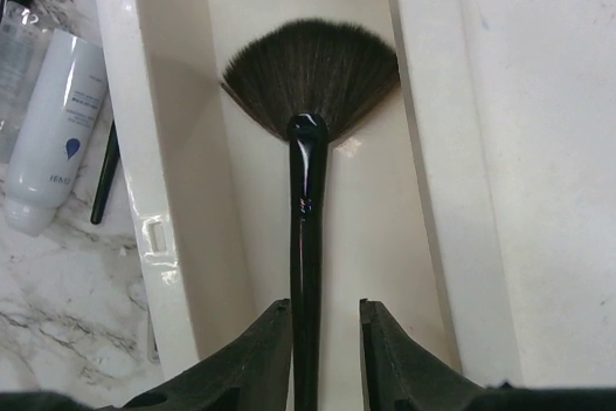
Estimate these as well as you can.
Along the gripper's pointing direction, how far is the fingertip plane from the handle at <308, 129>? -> 3.2 in
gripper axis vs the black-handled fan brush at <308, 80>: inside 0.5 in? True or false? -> False
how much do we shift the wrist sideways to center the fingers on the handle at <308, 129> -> Left 0.4 in
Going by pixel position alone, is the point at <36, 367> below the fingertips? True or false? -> True
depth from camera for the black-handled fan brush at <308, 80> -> 7.5 in
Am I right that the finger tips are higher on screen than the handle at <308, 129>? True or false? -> False
